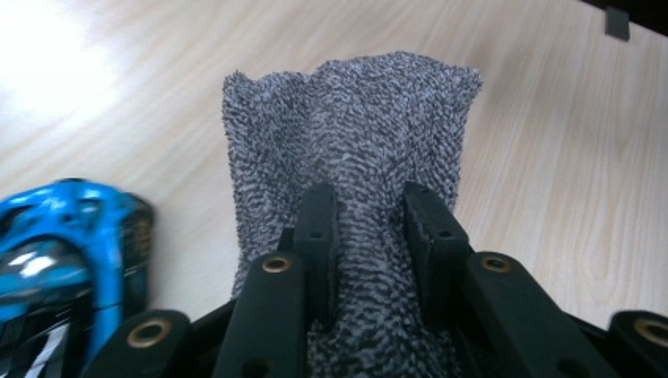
Of the two, the point at <344, 359> and the point at <285, 196>, which one is farther back?
Answer: point at <285, 196>
Tell me whether the point at <131, 246> is closer to the camera than the point at <448, 76>.
Answer: No
Depth of the grey knitted sock seen at <352, 148> from the viewer, in millimeters?
Answer: 90
What's the range from the camera to the point at <355, 180>, in millimeters?
Answer: 85
